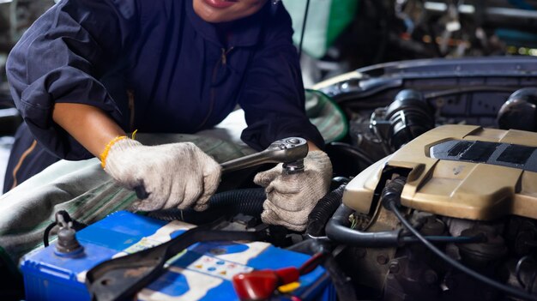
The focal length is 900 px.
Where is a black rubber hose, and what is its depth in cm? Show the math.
Location: (220, 207)
Edges: (147, 215), (266, 197)
Size in the image = sqrt((266 - 147)^2 + (215 - 197)^2) = 120 px
Physical size: about 18.5 cm
Depth = focal length * physical size / size in the image = 900 * 18.5 / 120 = 138.8 cm
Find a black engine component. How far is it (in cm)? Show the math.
Location: (402, 119)
Edges: (378, 136), (426, 103)
Size in the image = sqrt((426 - 378)^2 + (136 - 103)^2) = 58 px
Physical size: about 11.0 cm
Depth = focal length * physical size / size in the image = 900 * 11.0 / 58 = 170.7 cm
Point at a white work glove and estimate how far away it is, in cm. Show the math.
Location: (164, 173)
Edges: (103, 159), (217, 186)
Size in the image = sqrt((217 - 103)^2 + (186 - 159)^2) = 117 px
Physical size: about 16.6 cm
Depth = focal length * physical size / size in the image = 900 * 16.6 / 117 = 127.7 cm
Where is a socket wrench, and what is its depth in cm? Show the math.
Location: (270, 154)
Edges: (135, 190), (306, 147)
Size in the image = sqrt((306 - 135)^2 + (190 - 147)^2) = 176 px
Physical size: about 25.8 cm
Depth = focal length * physical size / size in the image = 900 * 25.8 / 176 = 131.9 cm
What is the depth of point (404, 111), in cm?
170.1
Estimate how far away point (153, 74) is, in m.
1.627
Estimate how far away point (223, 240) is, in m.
1.199
